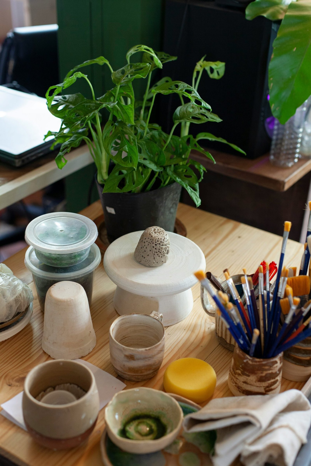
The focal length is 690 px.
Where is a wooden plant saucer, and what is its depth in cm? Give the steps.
Location: (104, 238)
Opposite edges: (99, 234), (185, 229)
Apparent span = √((185 − 99)² + (234 − 229)²) = 86 px
Real span ≈ 17.6 cm
Distance = focal length × real span / apparent span = 690 × 17.6 / 86 = 141.2 cm
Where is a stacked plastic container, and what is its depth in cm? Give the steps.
Location: (62, 251)
Opposite edges: (43, 310), (65, 212)
Apparent span = √((65 − 43)² + (310 − 212)²) = 100 px
Real span ≈ 16.5 cm
Distance = focal length × real span / apparent span = 690 × 16.5 / 100 = 113.8 cm
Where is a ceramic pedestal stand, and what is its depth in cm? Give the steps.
Location: (154, 279)
Opposite edges: (106, 271), (194, 283)
Apparent span = √((194 − 106)² + (283 − 271)²) = 89 px
Real span ≈ 14.6 cm
Distance = focal length × real span / apparent span = 690 × 14.6 / 89 = 113.2 cm
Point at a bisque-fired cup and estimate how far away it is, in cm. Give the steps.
Location: (64, 415)
Opposite edges: (59, 449), (60, 359)
Apparent span = √((60 − 59)² + (449 − 359)²) = 90 px
Real span ≈ 12.0 cm
Distance = focal length × real span / apparent span = 690 × 12.0 / 90 = 92.0 cm
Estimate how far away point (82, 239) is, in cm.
112.5
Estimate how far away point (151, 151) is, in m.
1.21
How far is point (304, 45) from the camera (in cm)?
116.1
